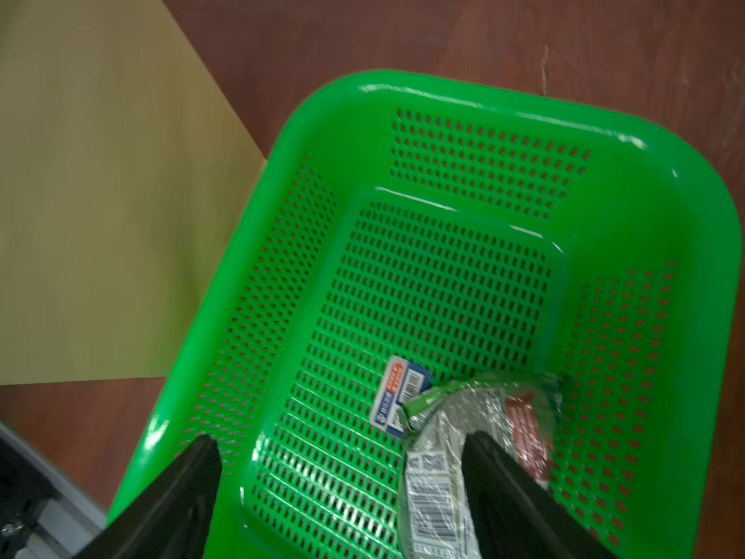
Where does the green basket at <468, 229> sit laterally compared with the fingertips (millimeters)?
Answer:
103 mm to the right, more or less.
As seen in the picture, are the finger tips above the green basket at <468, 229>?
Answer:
No.
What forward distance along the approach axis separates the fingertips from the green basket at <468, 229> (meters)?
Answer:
Approximately 0.194 m.
